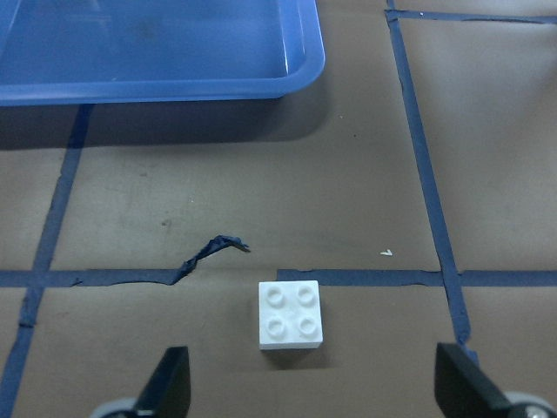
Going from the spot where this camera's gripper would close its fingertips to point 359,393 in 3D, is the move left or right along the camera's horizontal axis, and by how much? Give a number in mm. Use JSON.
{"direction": "right", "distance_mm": 29}

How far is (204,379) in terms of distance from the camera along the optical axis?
0.21m

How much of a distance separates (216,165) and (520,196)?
8.05 inches

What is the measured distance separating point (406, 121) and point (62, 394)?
273 millimetres

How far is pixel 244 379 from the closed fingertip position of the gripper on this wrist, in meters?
0.07

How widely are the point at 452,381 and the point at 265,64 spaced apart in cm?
25.9

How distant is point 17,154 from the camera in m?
0.27

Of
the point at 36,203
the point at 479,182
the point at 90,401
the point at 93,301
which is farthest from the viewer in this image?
the point at 479,182

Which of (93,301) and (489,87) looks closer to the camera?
(93,301)

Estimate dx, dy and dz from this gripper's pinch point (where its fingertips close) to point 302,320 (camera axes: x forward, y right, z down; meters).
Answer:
(0.043, -0.001, -0.002)

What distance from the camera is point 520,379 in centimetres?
21.7

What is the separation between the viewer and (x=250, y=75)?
310mm

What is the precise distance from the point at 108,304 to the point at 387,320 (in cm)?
15.6

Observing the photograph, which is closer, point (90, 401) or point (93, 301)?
point (90, 401)

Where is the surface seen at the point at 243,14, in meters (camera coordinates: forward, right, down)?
(0.342, -0.031, -0.165)

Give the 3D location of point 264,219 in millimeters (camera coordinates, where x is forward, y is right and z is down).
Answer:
(254, -10, 6)

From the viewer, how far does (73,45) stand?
31.7 centimetres

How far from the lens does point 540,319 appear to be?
23.2 cm

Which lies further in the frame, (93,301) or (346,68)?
(346,68)

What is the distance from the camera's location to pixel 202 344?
217 mm

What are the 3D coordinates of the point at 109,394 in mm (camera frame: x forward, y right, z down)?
(204, -86, 94)

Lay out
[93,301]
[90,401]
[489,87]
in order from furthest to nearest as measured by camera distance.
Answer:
[489,87] > [93,301] > [90,401]

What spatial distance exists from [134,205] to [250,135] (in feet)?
0.30

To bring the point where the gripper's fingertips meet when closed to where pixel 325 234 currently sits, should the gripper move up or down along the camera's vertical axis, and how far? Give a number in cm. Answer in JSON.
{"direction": "up", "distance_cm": 4.2}

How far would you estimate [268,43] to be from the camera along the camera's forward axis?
0.33 metres

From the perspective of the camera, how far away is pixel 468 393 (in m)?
0.12

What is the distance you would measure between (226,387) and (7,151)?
210 mm
